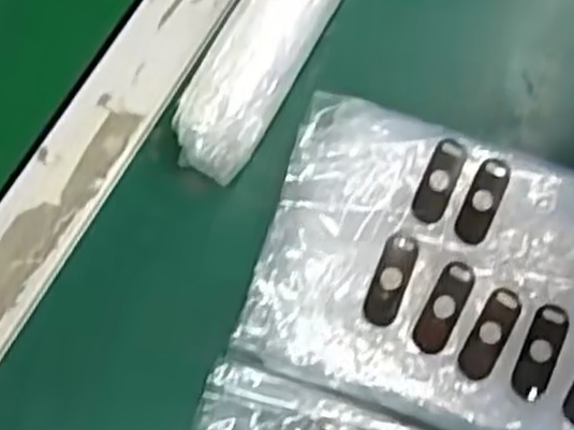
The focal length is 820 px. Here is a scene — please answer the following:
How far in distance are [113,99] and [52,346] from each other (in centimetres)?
12.1

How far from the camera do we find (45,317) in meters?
0.38

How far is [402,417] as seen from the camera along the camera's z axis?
1.130 feet

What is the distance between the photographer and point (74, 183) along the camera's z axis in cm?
38.9

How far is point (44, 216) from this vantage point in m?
0.38

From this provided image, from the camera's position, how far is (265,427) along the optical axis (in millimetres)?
346

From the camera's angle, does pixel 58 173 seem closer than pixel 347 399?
No

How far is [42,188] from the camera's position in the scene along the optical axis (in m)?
0.39

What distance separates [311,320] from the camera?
353mm

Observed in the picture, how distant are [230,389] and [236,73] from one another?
0.448 feet

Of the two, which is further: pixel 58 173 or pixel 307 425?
pixel 58 173

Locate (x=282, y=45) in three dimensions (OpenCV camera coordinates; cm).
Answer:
(-0.2, -7.9, 37.4)

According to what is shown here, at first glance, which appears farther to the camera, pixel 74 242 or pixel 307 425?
pixel 74 242

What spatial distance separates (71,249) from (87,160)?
43mm

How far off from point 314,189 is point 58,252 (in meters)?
0.12

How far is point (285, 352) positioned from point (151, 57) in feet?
0.54

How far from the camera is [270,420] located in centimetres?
34.6

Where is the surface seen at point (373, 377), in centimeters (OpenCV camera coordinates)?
(3.6, 6.8, 34.8)

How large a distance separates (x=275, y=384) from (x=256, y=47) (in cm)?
14.8

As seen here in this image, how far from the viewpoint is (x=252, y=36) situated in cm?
36.9

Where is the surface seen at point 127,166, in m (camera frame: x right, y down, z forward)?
(-0.076, -0.023, 0.391)
